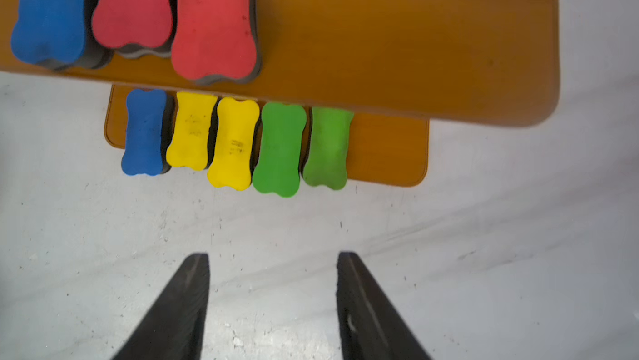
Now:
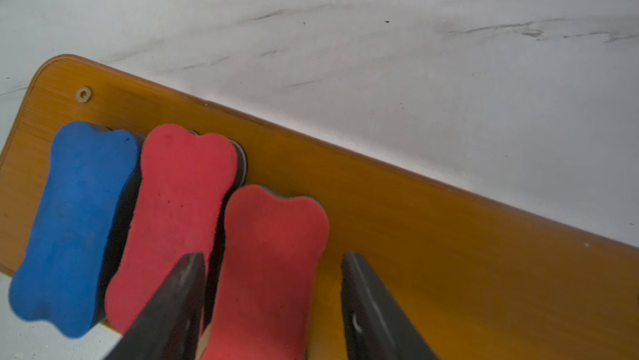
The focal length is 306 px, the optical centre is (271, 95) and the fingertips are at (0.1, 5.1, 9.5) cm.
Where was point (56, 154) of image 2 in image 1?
out of view
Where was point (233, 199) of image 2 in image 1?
out of view
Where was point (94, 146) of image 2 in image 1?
out of view
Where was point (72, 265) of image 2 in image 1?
[59, 11]
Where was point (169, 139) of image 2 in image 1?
out of view
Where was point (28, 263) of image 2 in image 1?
[22, 20]
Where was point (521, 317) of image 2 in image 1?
out of view
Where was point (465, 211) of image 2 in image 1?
out of view
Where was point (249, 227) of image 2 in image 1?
out of view
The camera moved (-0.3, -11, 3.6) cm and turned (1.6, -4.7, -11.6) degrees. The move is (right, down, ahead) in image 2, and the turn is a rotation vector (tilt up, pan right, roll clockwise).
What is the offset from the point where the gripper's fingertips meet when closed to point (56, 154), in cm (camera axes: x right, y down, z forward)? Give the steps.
Same point in image 1: out of view, so can't triangulate
Depth by eye ≈ 12.3 cm
Right of the camera ≈ -8.6 cm
Down from the camera ≈ 2.2 cm
Offset = (right, down, depth) - fingertips = (-8.6, 2.2, 12.3) - (0.1, 5.1, 9.5) = (-8.7, -2.9, 2.8) cm
Would closing now pinch that exact spot? no
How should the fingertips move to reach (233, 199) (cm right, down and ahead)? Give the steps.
Same point in image 1: out of view, so can't triangulate
Depth by eye ≈ 10.9 cm
Right of the camera ≈ -1.4 cm
Down from the camera ≈ 3.4 cm
Offset = (right, down, depth) - fingertips = (-1.4, 3.4, 10.9) - (0.1, 5.1, 9.5) = (-1.5, -1.7, 1.4) cm
Would closing now pinch that exact spot? no
